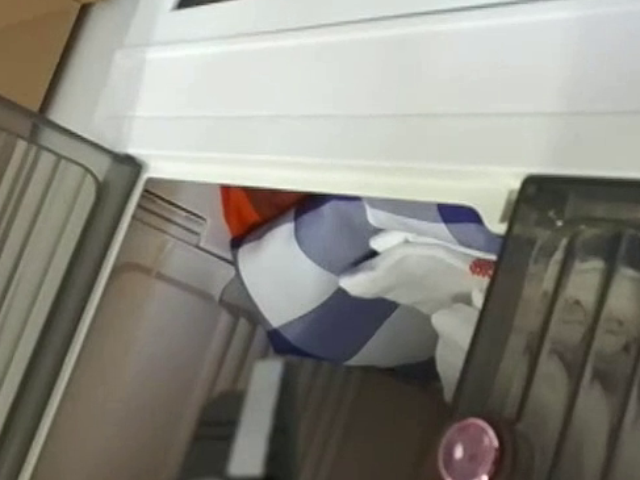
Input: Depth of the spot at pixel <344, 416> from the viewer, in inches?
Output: around 19in
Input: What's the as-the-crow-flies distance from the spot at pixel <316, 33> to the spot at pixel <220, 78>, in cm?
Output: around 5cm
